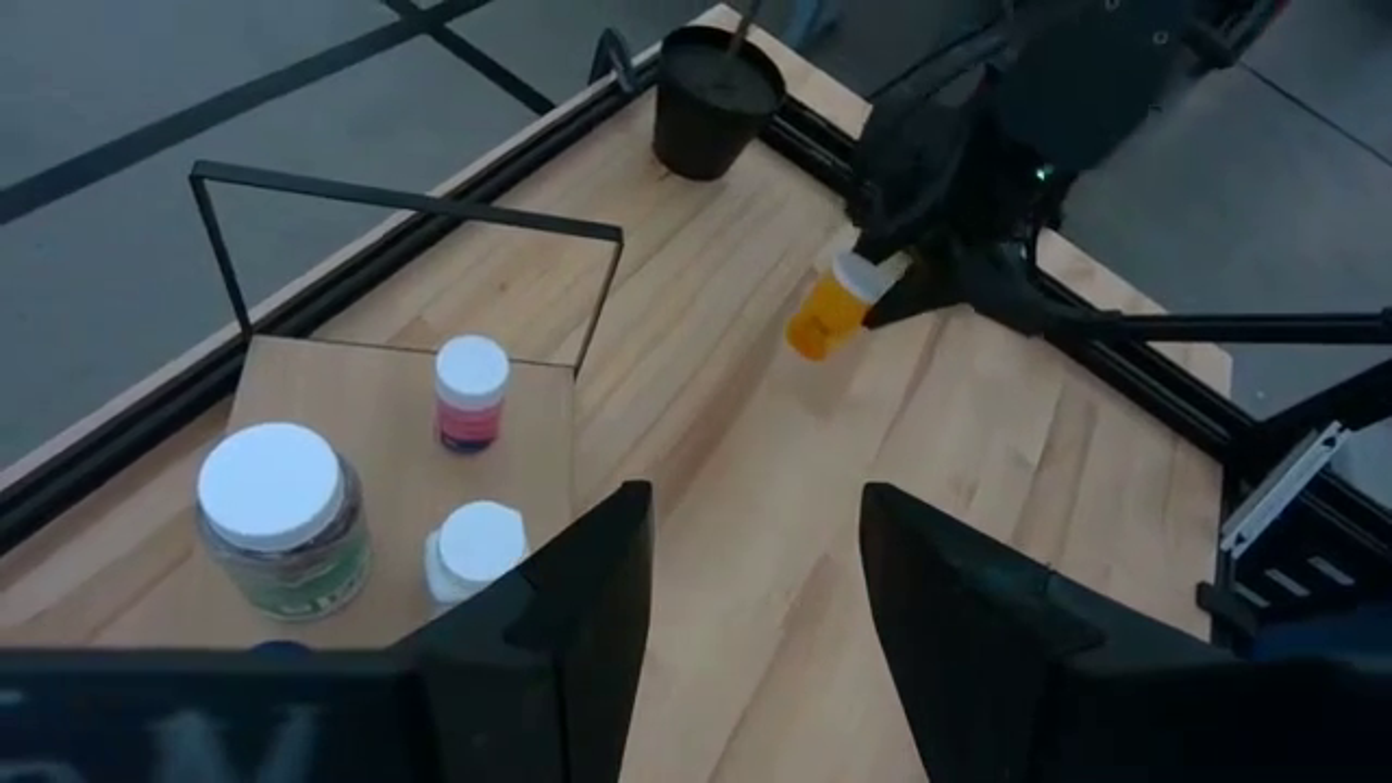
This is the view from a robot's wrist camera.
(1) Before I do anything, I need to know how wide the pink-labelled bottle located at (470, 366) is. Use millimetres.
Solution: 35 mm
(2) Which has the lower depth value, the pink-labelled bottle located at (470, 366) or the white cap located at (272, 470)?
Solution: the white cap
